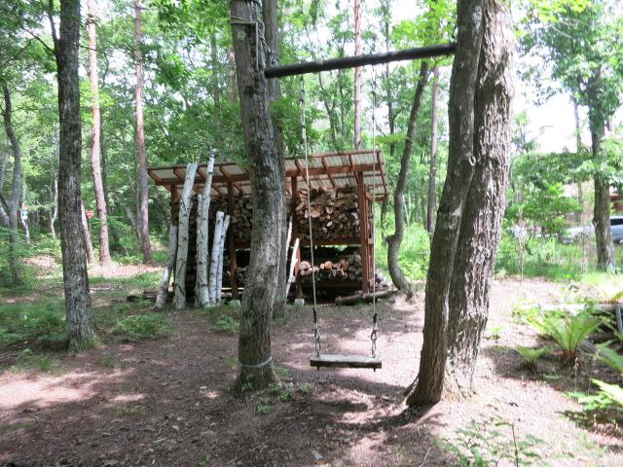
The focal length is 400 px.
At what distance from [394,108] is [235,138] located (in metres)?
16.6

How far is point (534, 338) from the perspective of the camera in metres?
5.98

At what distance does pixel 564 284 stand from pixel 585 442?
24.8 ft

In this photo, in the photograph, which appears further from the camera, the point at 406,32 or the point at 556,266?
the point at 556,266

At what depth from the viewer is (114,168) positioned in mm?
26500

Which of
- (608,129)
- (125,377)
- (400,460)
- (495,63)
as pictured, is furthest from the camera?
(608,129)

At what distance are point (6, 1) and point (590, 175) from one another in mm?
12504

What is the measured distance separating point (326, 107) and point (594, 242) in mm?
14006

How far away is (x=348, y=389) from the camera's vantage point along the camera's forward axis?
430 centimetres

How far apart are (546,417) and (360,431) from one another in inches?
66.3

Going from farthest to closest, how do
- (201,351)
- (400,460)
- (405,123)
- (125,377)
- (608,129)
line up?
1. (405,123)
2. (608,129)
3. (201,351)
4. (125,377)
5. (400,460)

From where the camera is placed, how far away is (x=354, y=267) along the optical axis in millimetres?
9695

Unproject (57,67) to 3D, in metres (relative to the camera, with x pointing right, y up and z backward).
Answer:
(-3.52, 2.30, -5.49)

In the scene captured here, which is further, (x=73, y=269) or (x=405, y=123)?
(x=405, y=123)

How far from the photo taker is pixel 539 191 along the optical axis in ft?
37.8

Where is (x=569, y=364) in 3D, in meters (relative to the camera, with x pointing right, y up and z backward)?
(3.22, -1.63, -4.93)

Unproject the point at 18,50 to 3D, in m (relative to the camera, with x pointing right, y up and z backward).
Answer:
(-5.33, 3.34, -7.19)

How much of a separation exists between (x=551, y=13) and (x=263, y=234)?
5.27 m

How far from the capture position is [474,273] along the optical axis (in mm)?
3693

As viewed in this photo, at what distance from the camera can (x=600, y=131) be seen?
1037 cm

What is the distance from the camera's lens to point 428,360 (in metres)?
3.41

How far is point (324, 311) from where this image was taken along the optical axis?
857cm

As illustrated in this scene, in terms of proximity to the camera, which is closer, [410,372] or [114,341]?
[410,372]
